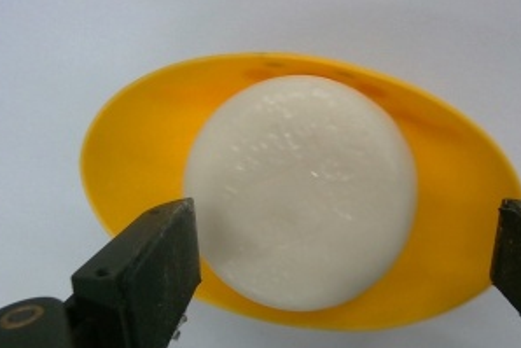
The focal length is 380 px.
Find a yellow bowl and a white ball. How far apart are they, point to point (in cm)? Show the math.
Yellow bowl: at (147, 125), depth ≈ 11.6 cm
White ball: at (301, 177), depth ≈ 9.5 cm
Gap across the image ≈ 5.1 cm
Depth gap = 11.6 − 9.5 = 2.1 cm
Total distance = √(gap across the image² + depth gap²) = √(5.1² + 2.1²) = 5.5 cm
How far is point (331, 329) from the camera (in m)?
0.108
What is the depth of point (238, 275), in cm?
10.0
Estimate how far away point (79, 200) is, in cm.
17.4
